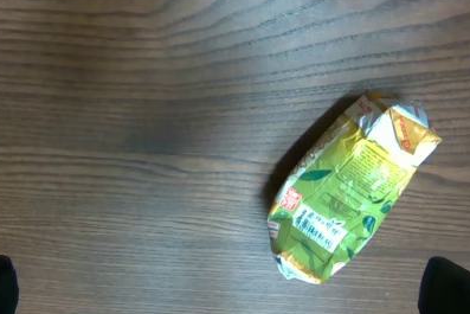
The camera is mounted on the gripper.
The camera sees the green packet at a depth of 245 mm.
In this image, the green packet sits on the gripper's right.
